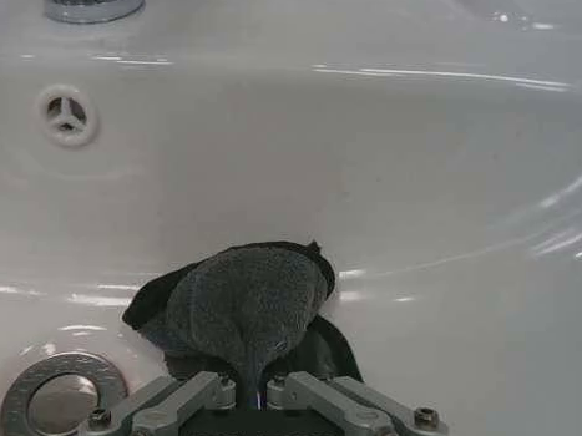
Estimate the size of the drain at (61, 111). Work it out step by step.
True size ~ 3.1 cm
Edges: (42, 92), (90, 140)
Size in pixels = sqrt((90 - 42)**2 + (140 - 92)**2) = 68 px
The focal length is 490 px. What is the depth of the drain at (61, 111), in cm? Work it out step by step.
Depth = focal length * true size / size in pixels = 490 * 3.1 / 68 = 22.3 cm
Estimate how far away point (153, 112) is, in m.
0.234
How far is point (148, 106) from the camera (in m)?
0.233
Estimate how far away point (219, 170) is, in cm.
24.5
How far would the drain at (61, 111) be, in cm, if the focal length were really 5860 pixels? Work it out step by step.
Depth = focal length * true size / size in pixels = 5860 * 3.1 / 68 = 267.1 cm
